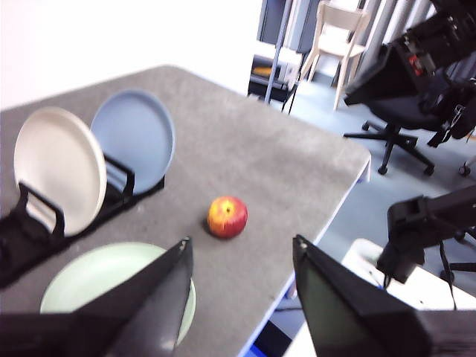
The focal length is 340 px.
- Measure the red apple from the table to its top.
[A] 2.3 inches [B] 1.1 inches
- [A] 2.3 inches
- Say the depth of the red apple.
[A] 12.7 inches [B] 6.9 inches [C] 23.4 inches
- [C] 23.4 inches
